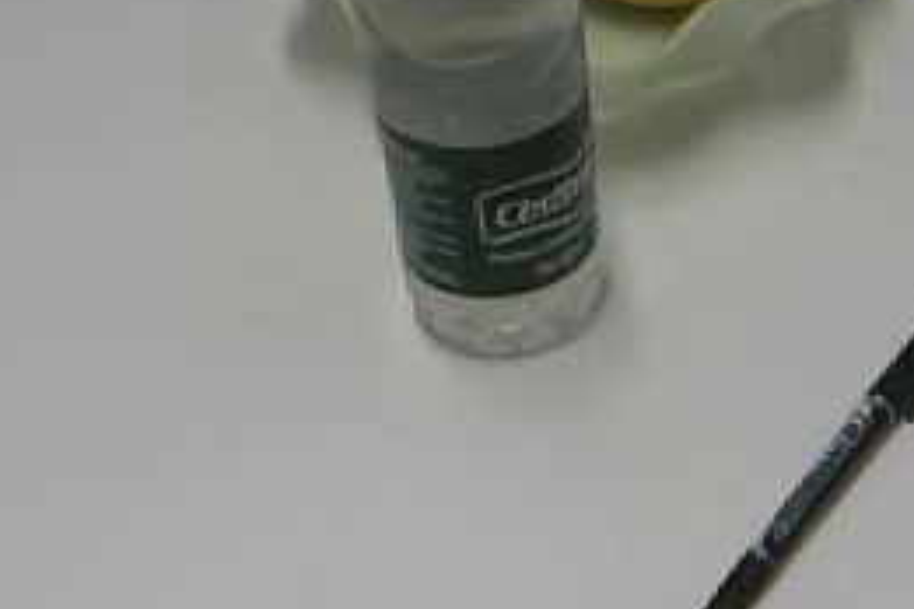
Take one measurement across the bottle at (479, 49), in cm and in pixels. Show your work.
Real span ≈ 5.6 cm
Opposite edges: (365, 58), (582, 41)
Span in pixels = √((582 - 365)² + (58 - 41)²) = 218 px
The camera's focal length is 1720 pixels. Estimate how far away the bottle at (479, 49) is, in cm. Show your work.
Distance = focal length × real span / span in pixels = 1720 × 5.6 / 218 = 44.2 cm
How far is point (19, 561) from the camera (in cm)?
46.2
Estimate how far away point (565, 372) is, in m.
0.503
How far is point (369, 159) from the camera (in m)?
0.571
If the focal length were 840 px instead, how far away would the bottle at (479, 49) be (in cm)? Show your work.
Distance = focal length × real span / span in pixels = 840 × 5.6 / 218 = 21.6 cm
